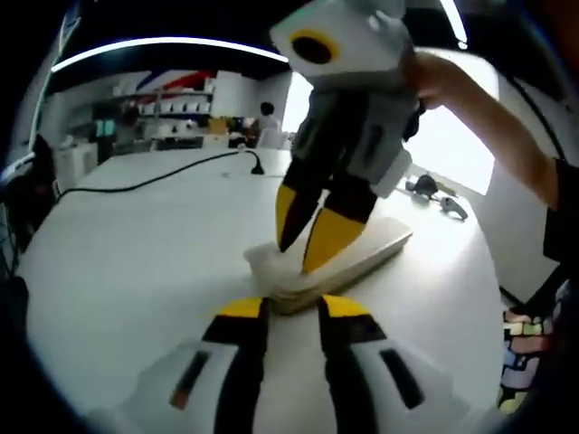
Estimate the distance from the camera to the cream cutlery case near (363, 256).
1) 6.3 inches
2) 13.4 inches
1) 6.3 inches
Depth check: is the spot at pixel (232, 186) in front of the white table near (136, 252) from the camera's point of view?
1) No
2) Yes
1) No
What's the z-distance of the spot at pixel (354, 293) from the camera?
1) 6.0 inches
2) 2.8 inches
1) 6.0 inches
